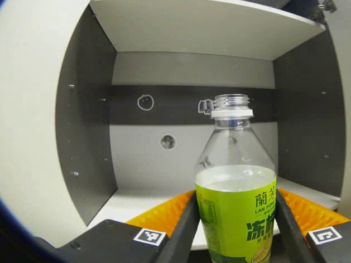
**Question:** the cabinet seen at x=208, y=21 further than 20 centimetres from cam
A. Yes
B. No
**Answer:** A.

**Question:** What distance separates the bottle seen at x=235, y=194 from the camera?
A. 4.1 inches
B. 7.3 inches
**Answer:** A.

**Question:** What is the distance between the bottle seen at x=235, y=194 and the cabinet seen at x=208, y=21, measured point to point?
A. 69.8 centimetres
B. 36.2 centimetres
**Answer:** B.

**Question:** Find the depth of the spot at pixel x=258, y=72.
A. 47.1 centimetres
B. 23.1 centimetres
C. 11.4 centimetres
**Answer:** A.

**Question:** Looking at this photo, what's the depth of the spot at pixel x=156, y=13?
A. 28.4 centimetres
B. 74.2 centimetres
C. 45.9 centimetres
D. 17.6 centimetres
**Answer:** A.

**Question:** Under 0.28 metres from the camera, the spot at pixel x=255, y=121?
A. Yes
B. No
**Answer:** B.

